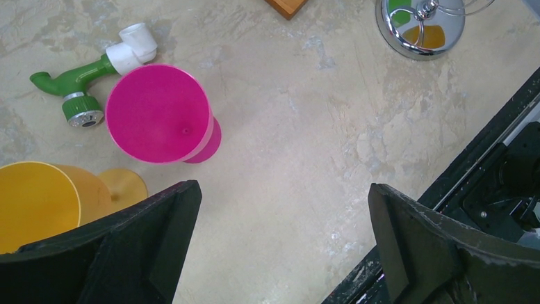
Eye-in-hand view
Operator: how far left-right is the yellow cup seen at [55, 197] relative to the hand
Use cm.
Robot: Left 23.2 cm.
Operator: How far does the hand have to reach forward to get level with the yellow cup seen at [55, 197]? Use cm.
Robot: Roughly 7.1 cm.
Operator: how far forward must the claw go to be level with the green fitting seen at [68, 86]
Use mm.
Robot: Roughly 209 mm.
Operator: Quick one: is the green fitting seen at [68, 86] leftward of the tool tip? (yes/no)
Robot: Yes.
